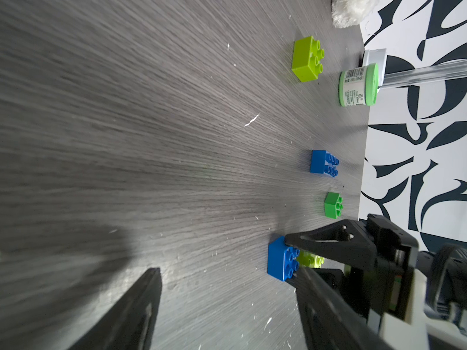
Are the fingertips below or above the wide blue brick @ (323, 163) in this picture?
In the picture, the fingertips are below the wide blue brick @ (323, 163).
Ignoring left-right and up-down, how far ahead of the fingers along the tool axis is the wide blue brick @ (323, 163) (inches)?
7.2 inches.
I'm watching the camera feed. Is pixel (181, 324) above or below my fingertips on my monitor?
Pixel (181, 324) appears below the fingertips in the image.
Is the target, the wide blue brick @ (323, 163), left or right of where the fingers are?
Confirmed: right.
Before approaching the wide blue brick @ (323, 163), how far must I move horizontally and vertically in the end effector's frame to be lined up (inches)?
Move the gripper 5.4 inches to the right and 1.1 inches down.
